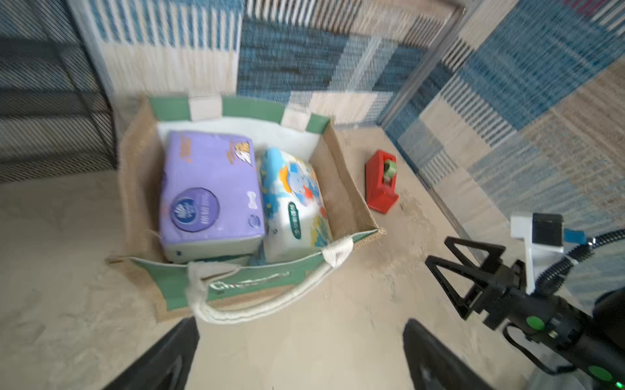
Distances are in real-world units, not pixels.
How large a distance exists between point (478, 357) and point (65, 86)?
2.910 ft

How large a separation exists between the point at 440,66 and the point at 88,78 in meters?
0.82

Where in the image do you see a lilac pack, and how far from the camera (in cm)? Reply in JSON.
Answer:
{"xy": [209, 192], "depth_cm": 24.0}

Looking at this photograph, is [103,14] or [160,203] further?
[103,14]

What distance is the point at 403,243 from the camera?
0.53 meters

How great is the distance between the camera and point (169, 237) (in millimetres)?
211

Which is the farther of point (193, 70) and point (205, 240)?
point (193, 70)

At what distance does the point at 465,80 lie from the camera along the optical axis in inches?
23.19

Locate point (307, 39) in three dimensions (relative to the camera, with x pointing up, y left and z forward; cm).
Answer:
(30.8, -1.2, 47.9)

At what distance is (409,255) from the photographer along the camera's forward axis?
0.52m

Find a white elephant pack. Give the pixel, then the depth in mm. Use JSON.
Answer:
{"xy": [294, 199], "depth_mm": 294}

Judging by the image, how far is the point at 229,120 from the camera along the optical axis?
298 millimetres

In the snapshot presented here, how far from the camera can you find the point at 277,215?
0.28 metres

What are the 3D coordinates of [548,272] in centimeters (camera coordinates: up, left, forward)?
(-9.2, -29.2, 25.9)

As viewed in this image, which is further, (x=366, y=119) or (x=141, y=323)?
(x=366, y=119)

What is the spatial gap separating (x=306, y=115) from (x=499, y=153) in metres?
0.55

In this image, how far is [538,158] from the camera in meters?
0.50

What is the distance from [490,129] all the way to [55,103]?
0.91 m

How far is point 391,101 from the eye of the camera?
781mm
